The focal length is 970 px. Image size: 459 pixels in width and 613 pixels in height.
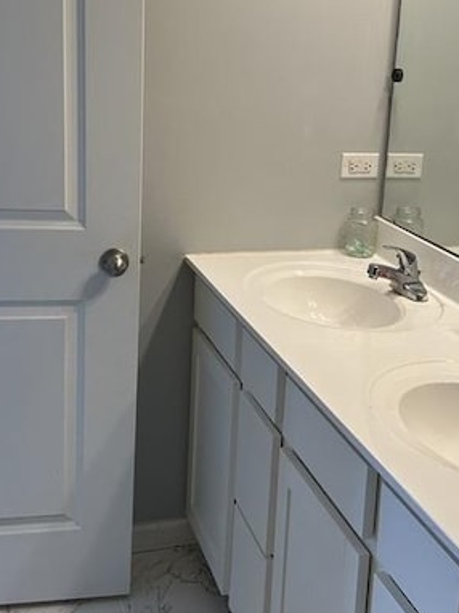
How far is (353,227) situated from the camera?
272 centimetres

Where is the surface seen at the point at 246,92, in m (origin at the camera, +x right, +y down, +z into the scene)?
(0.05, -0.57, 2.55)

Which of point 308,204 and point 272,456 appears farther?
point 308,204

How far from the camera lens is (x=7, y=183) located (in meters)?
2.30

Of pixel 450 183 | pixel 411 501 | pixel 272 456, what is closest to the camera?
pixel 411 501

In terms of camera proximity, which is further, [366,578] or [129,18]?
[129,18]

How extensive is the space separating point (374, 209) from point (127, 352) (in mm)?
821

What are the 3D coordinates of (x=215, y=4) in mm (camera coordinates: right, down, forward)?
(-34, -782, 2475)

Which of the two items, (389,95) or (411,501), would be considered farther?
(389,95)

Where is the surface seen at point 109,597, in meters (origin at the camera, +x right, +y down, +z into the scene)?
(-0.32, 0.78, 2.66)

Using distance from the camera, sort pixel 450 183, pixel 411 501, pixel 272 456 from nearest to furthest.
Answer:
pixel 411 501 < pixel 272 456 < pixel 450 183

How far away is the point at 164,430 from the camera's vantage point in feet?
9.17

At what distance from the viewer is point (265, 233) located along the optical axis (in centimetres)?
268

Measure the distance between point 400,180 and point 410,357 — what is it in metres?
0.85

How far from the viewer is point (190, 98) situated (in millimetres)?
2522

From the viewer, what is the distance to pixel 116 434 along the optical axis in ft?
8.35

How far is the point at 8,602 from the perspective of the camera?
2603mm

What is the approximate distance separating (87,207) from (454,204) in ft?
3.05

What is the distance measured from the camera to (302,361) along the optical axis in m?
1.89

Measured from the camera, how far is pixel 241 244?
2676 millimetres

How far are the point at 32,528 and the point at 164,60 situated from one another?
4.13 ft

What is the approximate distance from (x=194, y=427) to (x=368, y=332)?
809 mm

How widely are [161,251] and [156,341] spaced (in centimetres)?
26
